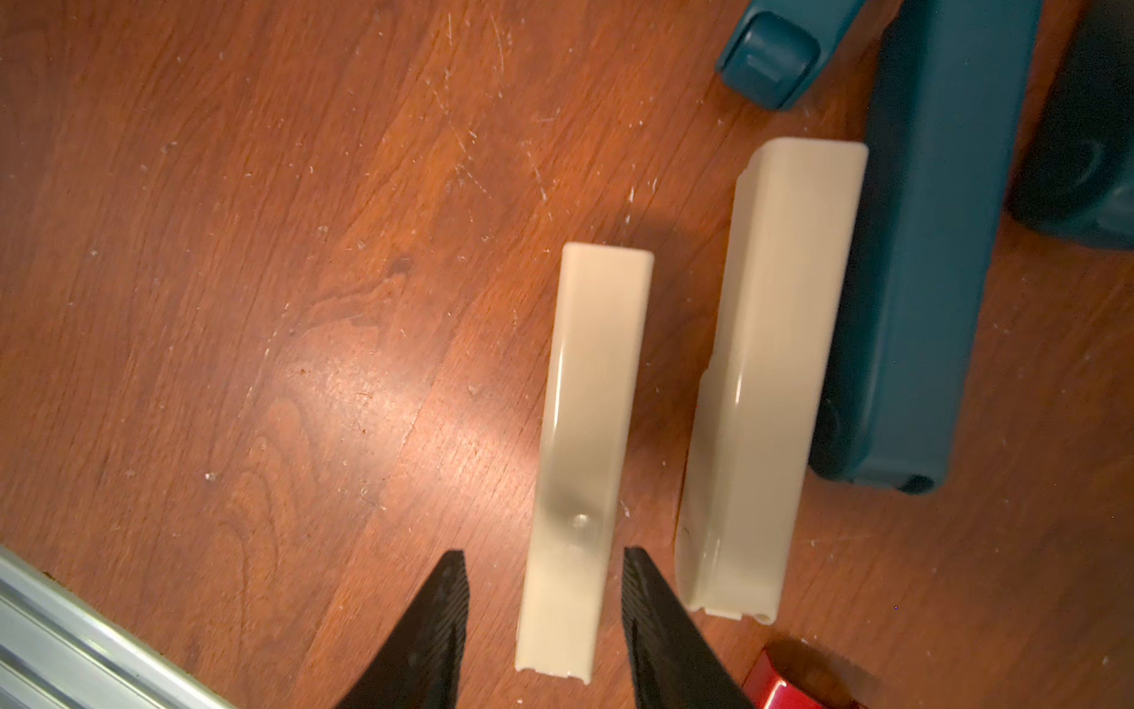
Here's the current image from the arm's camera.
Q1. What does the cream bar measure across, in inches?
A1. 1.0

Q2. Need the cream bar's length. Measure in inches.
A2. 5.1

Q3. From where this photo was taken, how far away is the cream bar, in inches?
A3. 4.6

